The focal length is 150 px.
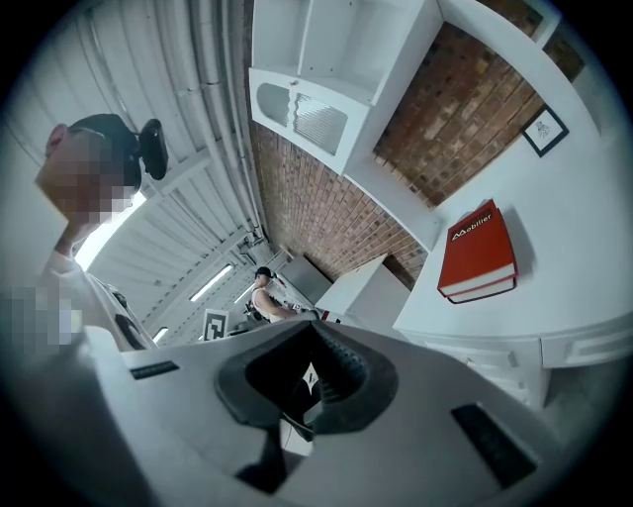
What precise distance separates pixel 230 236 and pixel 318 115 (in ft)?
10.335

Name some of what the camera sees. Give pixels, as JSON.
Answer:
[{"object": "book", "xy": [480, 252]}]

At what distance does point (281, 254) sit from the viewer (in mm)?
3466

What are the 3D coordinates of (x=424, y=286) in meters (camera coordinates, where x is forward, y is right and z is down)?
(0.441, 0.385, 0.131)

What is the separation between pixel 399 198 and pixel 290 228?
1.928 m

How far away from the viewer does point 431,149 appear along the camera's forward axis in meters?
0.500

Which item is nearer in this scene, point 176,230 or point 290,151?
point 290,151

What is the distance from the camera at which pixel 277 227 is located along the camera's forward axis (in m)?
2.801

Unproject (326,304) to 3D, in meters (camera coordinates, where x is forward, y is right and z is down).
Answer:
(1.580, 0.148, 0.610)

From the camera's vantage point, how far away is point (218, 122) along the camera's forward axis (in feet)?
3.139

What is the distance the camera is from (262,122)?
2.154 ft

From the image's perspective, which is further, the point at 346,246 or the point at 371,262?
the point at 346,246

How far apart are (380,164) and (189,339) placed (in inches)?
257.64

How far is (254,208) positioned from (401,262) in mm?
2234

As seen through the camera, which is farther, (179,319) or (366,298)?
(179,319)

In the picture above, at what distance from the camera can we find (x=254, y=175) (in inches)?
74.75

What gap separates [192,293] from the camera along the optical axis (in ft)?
9.577

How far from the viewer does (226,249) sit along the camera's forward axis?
9.581ft
